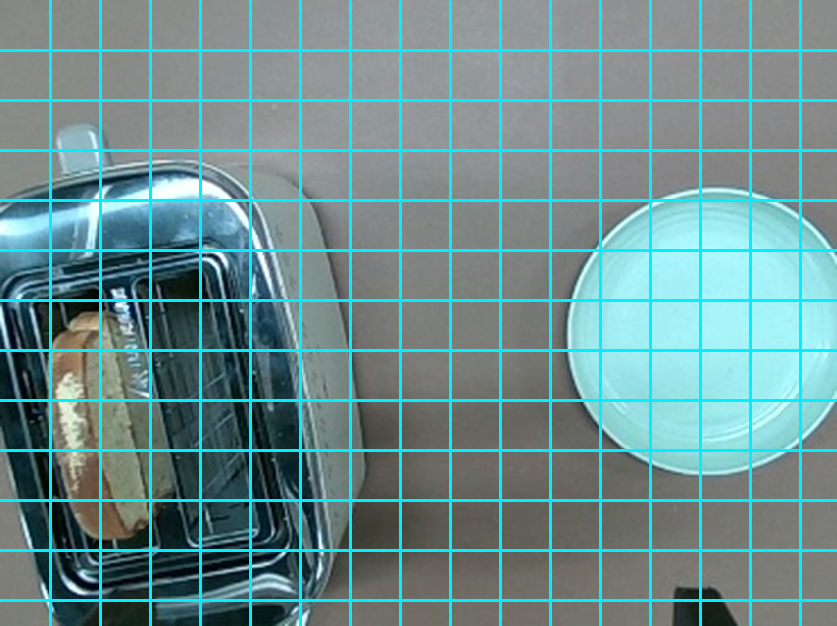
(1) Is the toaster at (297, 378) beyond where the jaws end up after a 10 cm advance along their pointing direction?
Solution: yes
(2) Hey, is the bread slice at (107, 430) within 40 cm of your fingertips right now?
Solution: yes
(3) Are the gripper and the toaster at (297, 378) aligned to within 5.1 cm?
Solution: no
